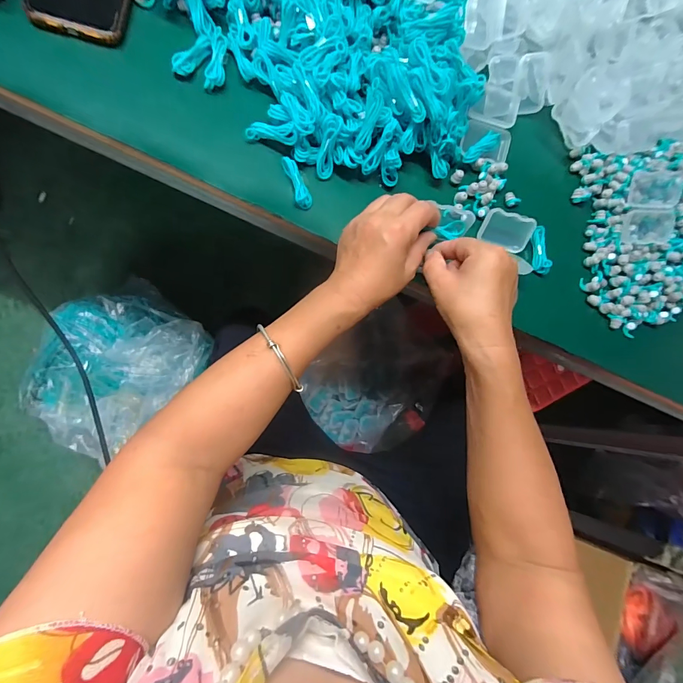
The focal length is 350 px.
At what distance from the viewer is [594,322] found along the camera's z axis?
41.8 cm

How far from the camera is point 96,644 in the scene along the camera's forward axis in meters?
0.142

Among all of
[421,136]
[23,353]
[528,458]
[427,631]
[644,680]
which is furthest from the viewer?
[23,353]

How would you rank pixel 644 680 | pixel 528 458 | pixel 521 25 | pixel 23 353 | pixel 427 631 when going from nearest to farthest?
pixel 427 631 → pixel 528 458 → pixel 521 25 → pixel 644 680 → pixel 23 353

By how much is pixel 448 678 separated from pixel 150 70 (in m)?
0.521

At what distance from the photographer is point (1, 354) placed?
2.844ft

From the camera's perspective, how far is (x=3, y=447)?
86.2 cm

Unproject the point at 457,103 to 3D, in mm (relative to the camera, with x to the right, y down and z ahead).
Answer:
(115, -241, 368)

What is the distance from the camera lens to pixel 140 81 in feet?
1.042

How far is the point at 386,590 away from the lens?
0.238 meters

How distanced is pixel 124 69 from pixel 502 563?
55.1 centimetres

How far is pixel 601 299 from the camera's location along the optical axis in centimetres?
41.4

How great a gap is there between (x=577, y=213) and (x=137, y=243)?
1.066 m

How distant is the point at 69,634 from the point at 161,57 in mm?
443

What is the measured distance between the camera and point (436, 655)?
0.673ft

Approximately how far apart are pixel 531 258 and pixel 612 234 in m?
0.105

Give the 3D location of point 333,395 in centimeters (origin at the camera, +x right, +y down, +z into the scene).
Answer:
(-2.1, 12.1, 75.3)

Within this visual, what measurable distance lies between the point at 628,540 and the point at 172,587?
2.979 ft

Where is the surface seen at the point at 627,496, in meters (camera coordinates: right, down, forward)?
(0.979, 0.539, 1.253)

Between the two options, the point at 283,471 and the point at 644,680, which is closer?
the point at 283,471

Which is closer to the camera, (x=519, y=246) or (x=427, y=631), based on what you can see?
(x=427, y=631)

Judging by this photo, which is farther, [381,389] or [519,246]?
[381,389]

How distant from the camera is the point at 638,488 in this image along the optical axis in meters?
1.221
